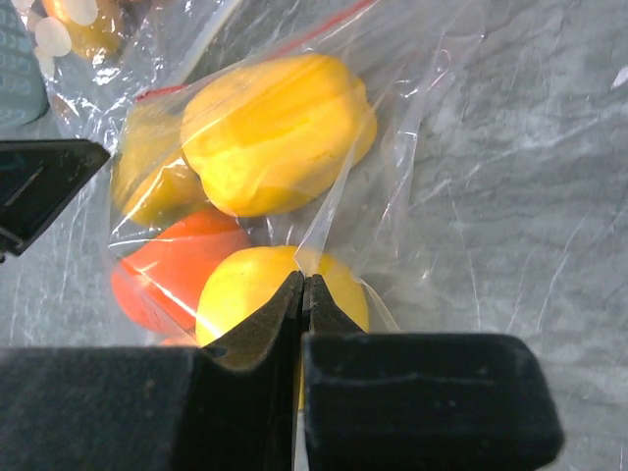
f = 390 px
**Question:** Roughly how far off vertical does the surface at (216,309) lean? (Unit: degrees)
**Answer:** ~71°

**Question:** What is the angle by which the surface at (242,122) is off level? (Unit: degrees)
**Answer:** ~22°

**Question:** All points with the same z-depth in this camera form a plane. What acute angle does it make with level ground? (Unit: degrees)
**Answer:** ~37°

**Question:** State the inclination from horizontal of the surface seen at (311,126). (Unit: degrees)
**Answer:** ~47°

